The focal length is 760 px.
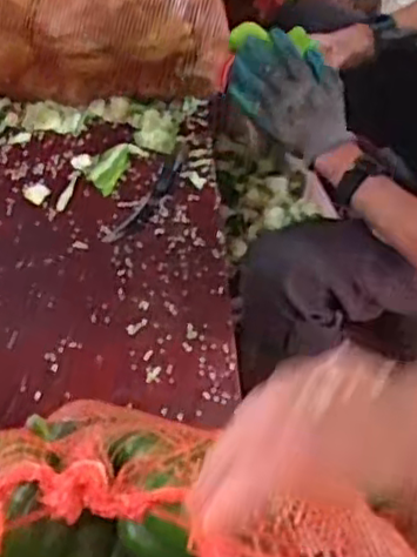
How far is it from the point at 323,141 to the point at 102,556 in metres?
0.662

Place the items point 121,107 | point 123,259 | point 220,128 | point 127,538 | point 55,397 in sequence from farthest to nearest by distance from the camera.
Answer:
point 220,128, point 121,107, point 123,259, point 55,397, point 127,538

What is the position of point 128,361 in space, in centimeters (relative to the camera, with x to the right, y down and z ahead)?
(-10.4, 10.6, 97.6)

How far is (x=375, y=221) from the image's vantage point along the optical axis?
917mm

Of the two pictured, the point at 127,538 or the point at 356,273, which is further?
the point at 356,273

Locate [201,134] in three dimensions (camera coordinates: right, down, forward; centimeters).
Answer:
(-1.2, -23.1, 120.4)

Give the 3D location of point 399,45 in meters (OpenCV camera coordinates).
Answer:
(0.260, -0.318, 1.037)

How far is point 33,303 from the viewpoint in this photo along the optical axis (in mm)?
995

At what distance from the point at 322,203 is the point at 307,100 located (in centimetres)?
29.8

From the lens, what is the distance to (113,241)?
109.0 cm

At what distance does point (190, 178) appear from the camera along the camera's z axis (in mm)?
1148

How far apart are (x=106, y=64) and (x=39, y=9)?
13.3cm

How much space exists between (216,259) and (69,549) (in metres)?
0.635

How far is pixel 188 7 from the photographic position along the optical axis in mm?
1114

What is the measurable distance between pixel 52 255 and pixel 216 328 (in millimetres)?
256

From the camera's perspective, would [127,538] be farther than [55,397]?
No

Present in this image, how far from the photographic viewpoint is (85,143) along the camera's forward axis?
1.184 m

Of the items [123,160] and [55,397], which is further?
[123,160]

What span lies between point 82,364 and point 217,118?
2.222 ft

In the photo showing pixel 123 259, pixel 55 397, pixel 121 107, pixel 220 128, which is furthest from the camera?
pixel 220 128

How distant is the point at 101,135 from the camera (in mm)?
1192

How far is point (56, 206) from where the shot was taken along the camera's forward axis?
1.109 meters

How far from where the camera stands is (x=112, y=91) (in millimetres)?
1175
